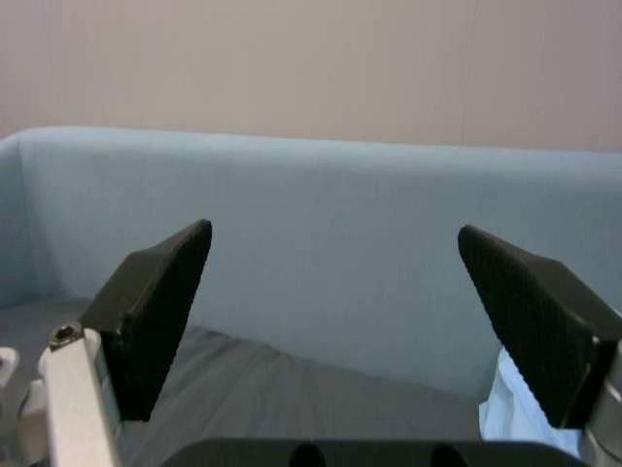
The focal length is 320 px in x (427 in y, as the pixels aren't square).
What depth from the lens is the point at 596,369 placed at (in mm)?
73

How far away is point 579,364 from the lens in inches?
2.94

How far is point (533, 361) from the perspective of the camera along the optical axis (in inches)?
3.51

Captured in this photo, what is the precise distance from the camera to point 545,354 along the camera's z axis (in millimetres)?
85

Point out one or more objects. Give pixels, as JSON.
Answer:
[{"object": "shirt", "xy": [505, 410]}]
